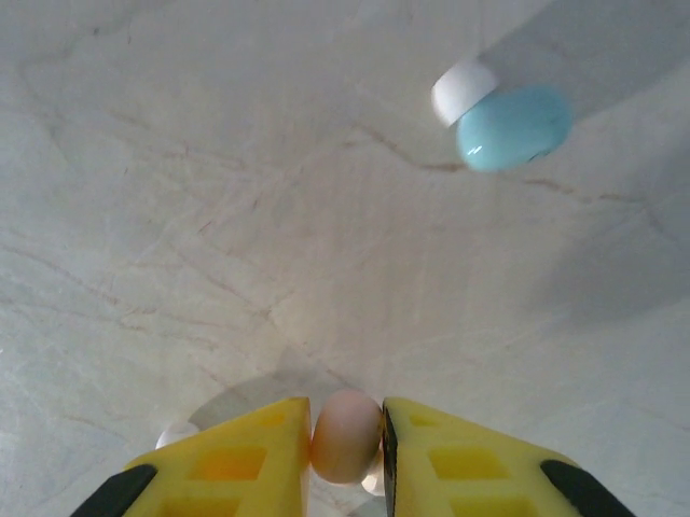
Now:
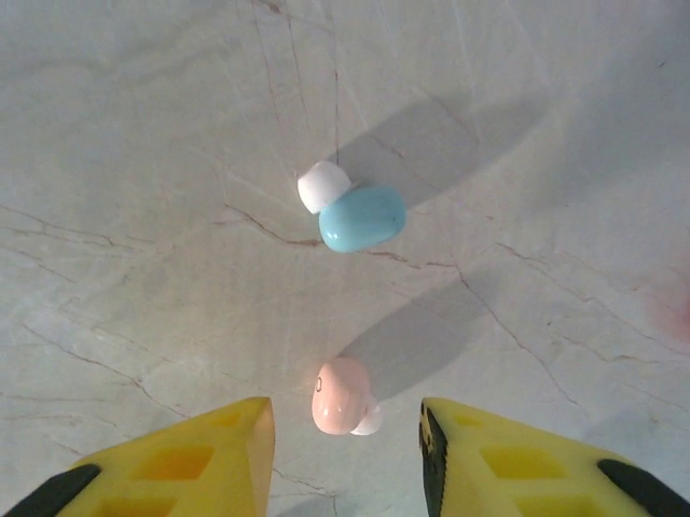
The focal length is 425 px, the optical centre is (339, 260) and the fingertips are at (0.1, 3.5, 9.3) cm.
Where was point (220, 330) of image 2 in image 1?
[348, 264]
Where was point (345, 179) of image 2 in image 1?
[490, 77]
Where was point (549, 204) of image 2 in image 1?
out of view
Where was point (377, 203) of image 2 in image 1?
[531, 101]
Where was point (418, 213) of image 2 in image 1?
[589, 129]
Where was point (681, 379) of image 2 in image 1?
out of view
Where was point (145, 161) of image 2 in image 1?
[274, 77]
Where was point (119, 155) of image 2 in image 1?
[250, 73]
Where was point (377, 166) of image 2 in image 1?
[534, 67]
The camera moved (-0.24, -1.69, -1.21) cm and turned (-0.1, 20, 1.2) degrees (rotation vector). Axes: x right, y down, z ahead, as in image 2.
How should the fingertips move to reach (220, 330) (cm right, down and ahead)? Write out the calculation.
Match in image 1: (348, 264)
Lens distortion: small
With the camera's turn undone = (348, 264) rotated by (0.1, -20, -1.2) degrees = (195, 265)
Parallax in y = 265 - 330 = -65 px
Pixels from centre = 265 - 260 = 5 px
Depth = (focal length · move down - pixels from centre · move ahead) / parallax = (425 · (-1.69) - 5 · (-1.21)) / (-65) = (-718.25 - (-6.05)) / (-65) = -712.2 / (-65) = 11.0 cm
Right of the camera = (x - centre x) · depth / focal length = (220 - 339) · 11.0 / 425 = -3.1 cm
Down from the camera = (y - centre y) · depth / focal length = (330 - 260) · 11.0 / 425 = 1.8 cm
Offset = (right, down, depth) - fingertips = (-3.1, 1.8, 11.0) - (0.1, 3.5, 9.3) = (-3.2, -1.7, 1.7) cm
Between the fingers? no
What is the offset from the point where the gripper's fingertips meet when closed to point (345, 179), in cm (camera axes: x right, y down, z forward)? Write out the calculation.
Match in image 1: (490, 77)
Lens distortion: small
With the camera's turn undone = (490, 77) rotated by (0.1, -20, -1.2) degrees = (332, 85)
Parallax in y = 85 - 179 = -94 px
Pixels from centre = 85 - 260 = -175 px
Depth = (focal length · move down - pixels from centre · move ahead) / parallax = (425 · (-1.69) - (-175) · (-1.21)) / (-94) = (-718.25 - 211.75) / (-94) = -930 / (-94) = 9.9 cm
Right of the camera = (x - centre x) · depth / focal length = (345 - 339) · 9.9 / 425 = 0.1 cm
Down from the camera = (y - centre y) · depth / focal length = (179 - 260) · 9.9 / 425 = -1.9 cm
Offset = (right, down, depth) - fingertips = (0.1, -1.9, 9.9) - (0.1, 3.5, 9.3) = (0.0, -5.4, 0.6) cm
Between the fingers? no
